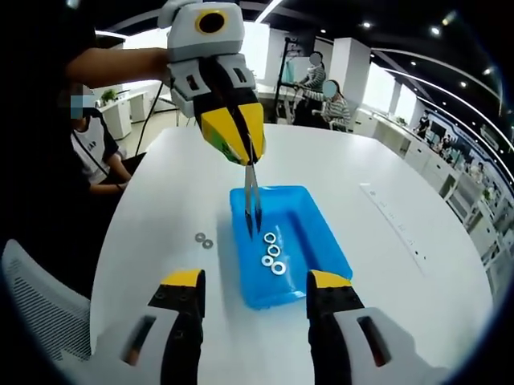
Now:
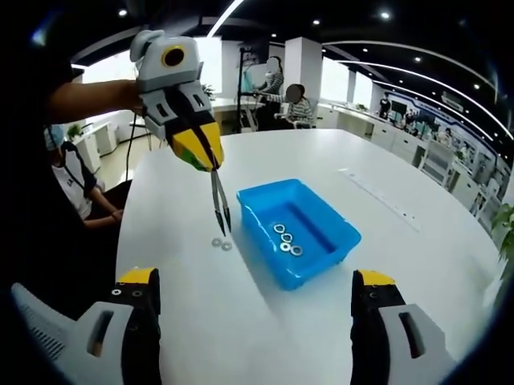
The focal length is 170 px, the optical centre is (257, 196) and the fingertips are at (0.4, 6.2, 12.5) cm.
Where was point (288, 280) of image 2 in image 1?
[255, 299]
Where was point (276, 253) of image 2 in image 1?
[254, 266]
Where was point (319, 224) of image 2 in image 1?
[314, 244]
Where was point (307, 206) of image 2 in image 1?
[308, 220]
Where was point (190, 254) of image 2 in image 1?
[171, 244]
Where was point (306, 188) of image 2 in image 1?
[311, 199]
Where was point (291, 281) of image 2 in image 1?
[258, 300]
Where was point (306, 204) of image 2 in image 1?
[307, 218]
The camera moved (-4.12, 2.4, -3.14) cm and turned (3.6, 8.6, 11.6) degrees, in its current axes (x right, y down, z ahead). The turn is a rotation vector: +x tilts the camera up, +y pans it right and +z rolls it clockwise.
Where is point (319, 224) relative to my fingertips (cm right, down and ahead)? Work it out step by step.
In image 1: (314, 244)
Lens distortion: small
Corrected for the turn = (314, 244) rotated by (-3.6, -8.6, -11.6) degrees = (297, 244)
Shift in x = 297 − 319 = -22 px
Pixels from centre = 297 − 257 = 40 px
Depth = (focal length × move right − pixels from centre × move ahead) ÷ shift = (170 × (-4.12) − 40 × (-3.14)) ÷ (-22) = (-700.4 − (-125.6)) ÷ (-22) = -574.8 ÷ (-22) = 26.1 cm
Right of the camera ≈ 9.9 cm
Down from the camera ≈ 4.6 cm
Offset = (right, down, depth) − fingertips = (9.9, 4.6, 26.1) − (0.4, 6.2, 12.5) = (9.5, -1.6, 13.6) cm
If I closed now, would that point be between the fingertips? no
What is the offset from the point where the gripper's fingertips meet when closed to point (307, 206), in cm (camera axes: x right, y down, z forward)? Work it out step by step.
In image 1: (308, 220)
Lens distortion: small
Corrected for the turn = (308, 220) rotated by (-3.6, -8.6, -11.6) degrees = (286, 222)
Shift in x = 286 − 307 = -21 px
Pixels from centre = 286 − 257 = 29 px
Depth = (focal length × move right − pixels from centre × move ahead) ÷ shift = (170 × (-4.12) − 29 × (-3.14)) ÷ (-21) = (-700.4 − (-91.06)) ÷ (-21) = -609.34 ÷ (-21) = 29.0 cm
Right of the camera ≈ 8.7 cm
Down from the camera ≈ 1.8 cm
Offset = (right, down, depth) − fingertips = (8.7, 1.8, 29.0) − (0.4, 6.2, 12.5) = (8.3, -4.4, 16.5) cm
If I closed now, would that point be between the fingertips? no
